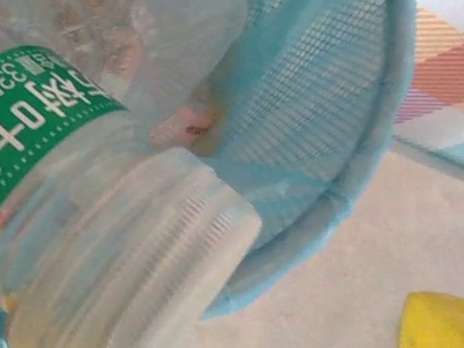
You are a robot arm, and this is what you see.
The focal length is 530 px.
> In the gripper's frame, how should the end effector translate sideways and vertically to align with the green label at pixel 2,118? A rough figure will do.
0.03 meters left, 0.03 meters up
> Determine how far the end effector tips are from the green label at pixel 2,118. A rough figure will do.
0.05 meters
